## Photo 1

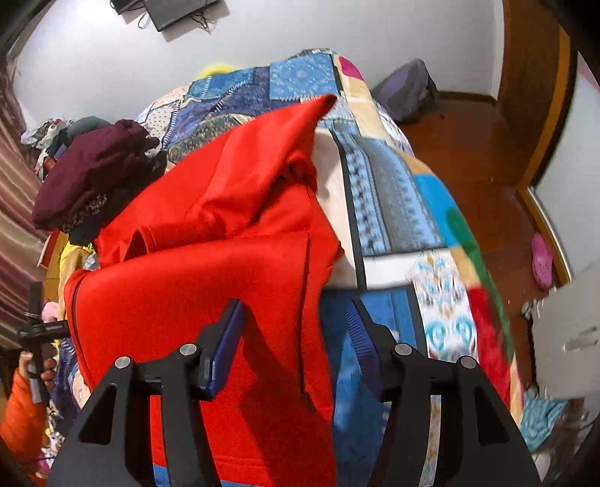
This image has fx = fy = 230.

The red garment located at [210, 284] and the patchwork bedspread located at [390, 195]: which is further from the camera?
patchwork bedspread
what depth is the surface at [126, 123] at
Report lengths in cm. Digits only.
32.0
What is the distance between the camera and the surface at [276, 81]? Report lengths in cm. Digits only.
53.2
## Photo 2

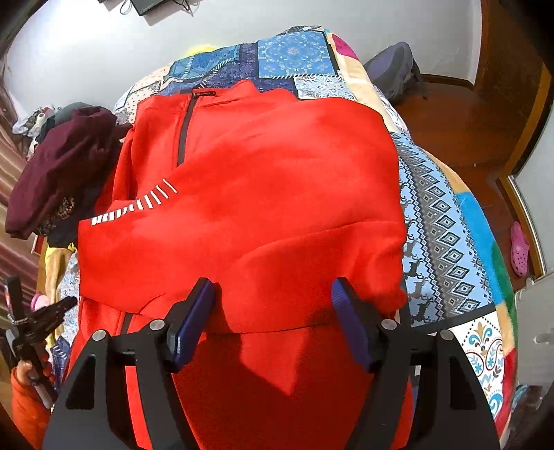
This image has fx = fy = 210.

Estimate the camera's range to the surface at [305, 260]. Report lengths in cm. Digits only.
10.9
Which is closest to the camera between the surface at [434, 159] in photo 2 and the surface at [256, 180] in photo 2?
surface at [256, 180] in photo 2
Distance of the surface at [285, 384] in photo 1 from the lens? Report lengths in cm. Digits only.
10.8
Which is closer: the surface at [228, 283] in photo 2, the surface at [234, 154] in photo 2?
surface at [228, 283] in photo 2
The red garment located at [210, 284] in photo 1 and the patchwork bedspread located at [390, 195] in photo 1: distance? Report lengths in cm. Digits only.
19.0
